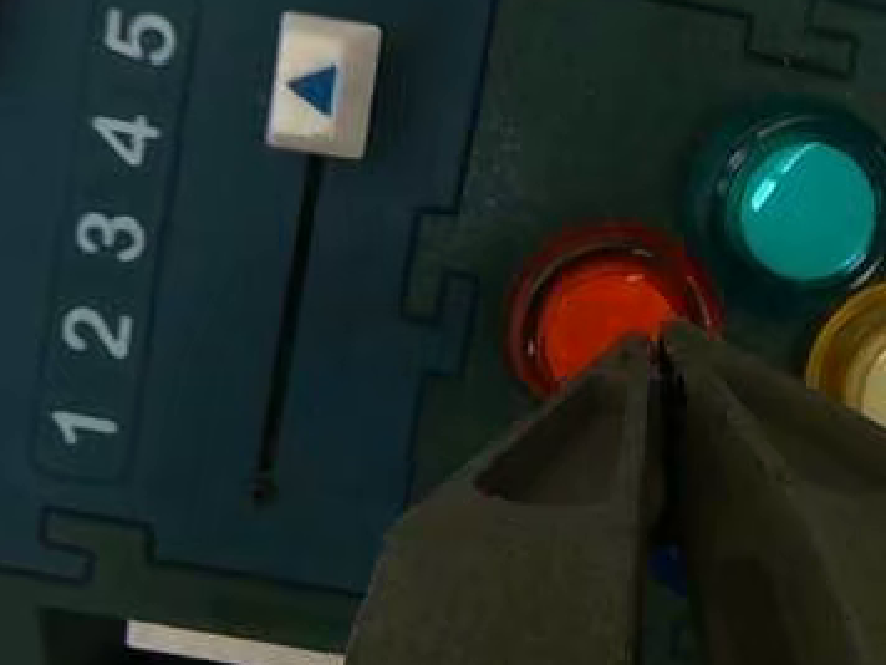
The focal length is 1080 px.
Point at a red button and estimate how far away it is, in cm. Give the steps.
Location: (593, 300)
Edge pixels: (505, 333), (692, 258)
Apparent size = sqrt((692 - 505)**2 + (333 - 258)**2) = 201 px
Real size ~ 3.0 cm
Distance from the camera = focal length * real size / apparent size = 1080 * 3.0 / 201 = 16.1 cm
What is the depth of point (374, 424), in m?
0.164
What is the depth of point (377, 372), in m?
0.163
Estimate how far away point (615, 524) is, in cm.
7.7
